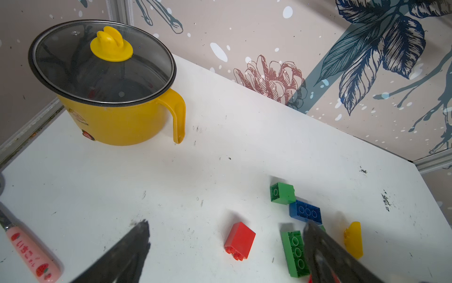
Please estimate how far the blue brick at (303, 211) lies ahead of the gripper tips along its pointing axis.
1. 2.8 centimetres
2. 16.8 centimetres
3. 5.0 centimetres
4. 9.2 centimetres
2.
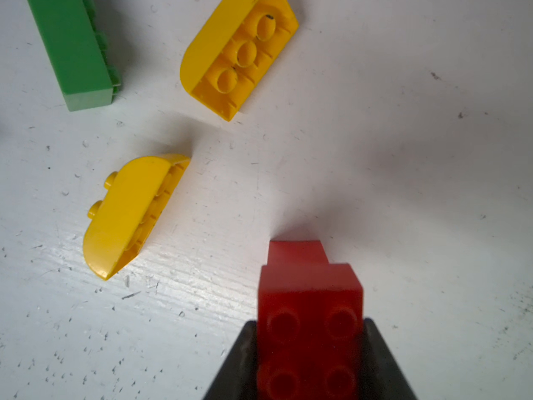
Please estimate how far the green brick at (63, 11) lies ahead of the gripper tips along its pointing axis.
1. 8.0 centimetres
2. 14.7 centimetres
1.
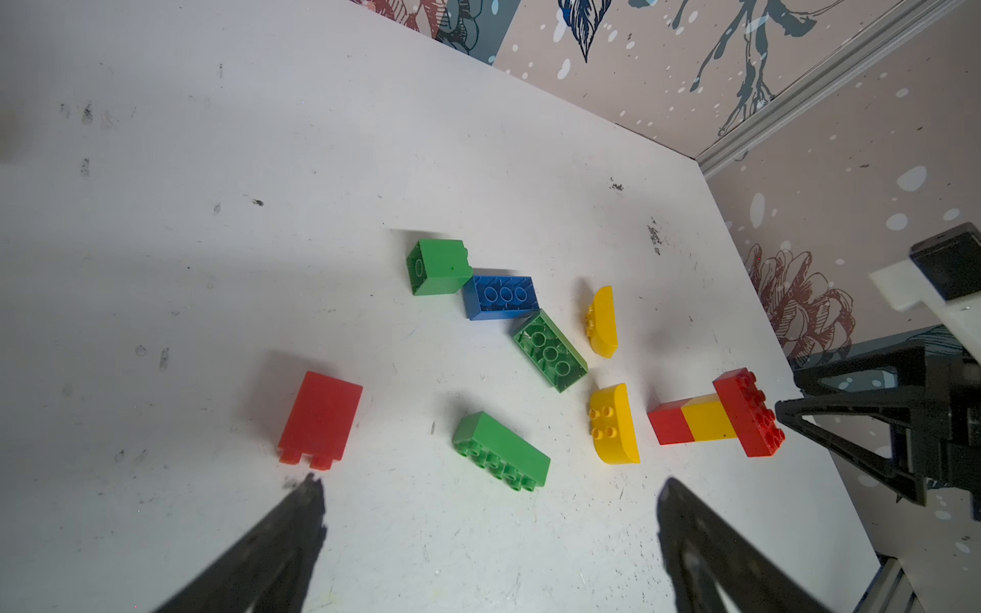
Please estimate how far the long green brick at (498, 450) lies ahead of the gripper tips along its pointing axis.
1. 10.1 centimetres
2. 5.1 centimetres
1.
